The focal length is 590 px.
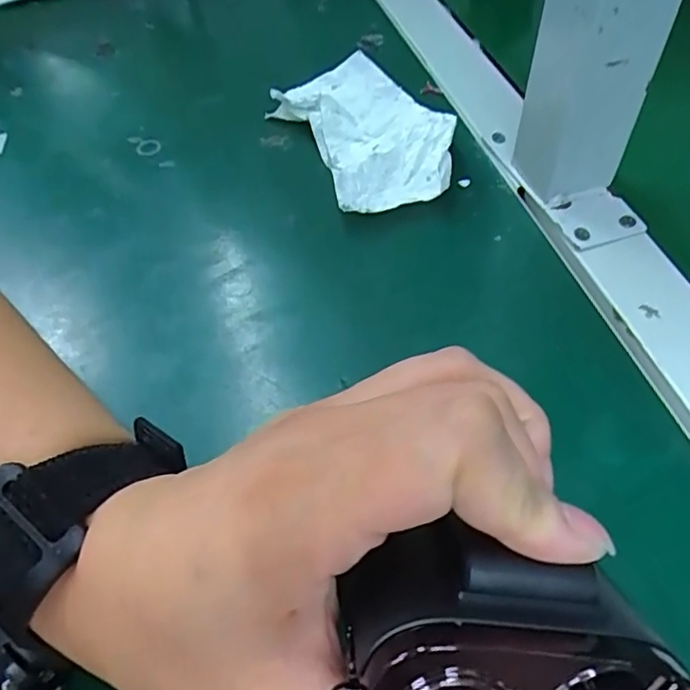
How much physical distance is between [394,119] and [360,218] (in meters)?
0.066

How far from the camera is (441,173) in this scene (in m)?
0.292

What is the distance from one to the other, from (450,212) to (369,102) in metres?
0.095

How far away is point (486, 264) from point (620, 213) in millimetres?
69

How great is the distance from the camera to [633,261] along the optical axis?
0.272 metres

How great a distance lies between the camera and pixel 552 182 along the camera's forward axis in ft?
0.938

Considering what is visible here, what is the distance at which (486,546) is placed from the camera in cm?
12.1

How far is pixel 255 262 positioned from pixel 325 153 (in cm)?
7.7

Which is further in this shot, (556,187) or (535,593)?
(556,187)

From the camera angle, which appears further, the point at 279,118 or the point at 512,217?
the point at 279,118

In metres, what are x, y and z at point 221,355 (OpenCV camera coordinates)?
(-0.053, 0.004, 0.254)

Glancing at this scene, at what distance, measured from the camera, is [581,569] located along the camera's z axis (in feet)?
0.396

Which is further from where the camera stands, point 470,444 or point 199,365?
point 199,365

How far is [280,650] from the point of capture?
0.123 m

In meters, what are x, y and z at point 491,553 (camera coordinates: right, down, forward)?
(0.030, 0.043, 0.121)

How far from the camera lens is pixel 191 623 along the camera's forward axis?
4.82 inches

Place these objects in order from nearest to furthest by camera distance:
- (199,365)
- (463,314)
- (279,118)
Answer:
1. (199,365)
2. (463,314)
3. (279,118)

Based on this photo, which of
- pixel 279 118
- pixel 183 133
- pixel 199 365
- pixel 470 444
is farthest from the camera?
pixel 183 133

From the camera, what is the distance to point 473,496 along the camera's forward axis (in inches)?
4.38

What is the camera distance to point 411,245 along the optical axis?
0.964 feet

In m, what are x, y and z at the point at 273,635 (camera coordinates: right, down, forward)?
(-0.015, 0.060, 0.122)

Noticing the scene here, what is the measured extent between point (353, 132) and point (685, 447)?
223mm
